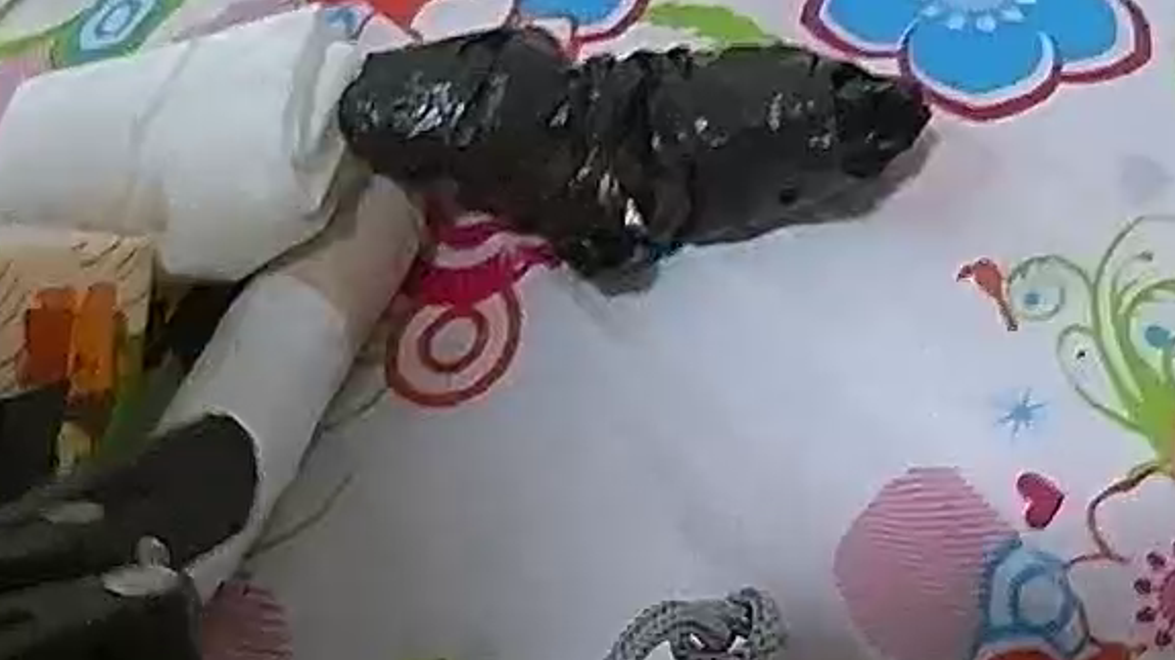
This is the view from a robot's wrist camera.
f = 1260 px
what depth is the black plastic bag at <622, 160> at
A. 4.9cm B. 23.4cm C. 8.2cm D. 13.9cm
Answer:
B
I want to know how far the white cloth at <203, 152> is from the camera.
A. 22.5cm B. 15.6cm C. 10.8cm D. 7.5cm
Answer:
A
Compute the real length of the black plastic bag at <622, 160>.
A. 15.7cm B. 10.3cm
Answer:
B
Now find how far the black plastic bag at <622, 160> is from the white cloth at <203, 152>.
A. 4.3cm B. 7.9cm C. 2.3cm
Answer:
B
